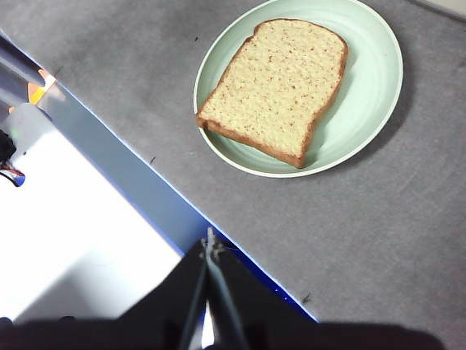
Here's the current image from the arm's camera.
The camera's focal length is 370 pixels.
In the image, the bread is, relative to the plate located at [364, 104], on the left.
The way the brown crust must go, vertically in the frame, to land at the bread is up.
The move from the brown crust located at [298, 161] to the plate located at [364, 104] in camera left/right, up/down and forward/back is 65 mm to the right, 54 mm up and 17 mm forward.
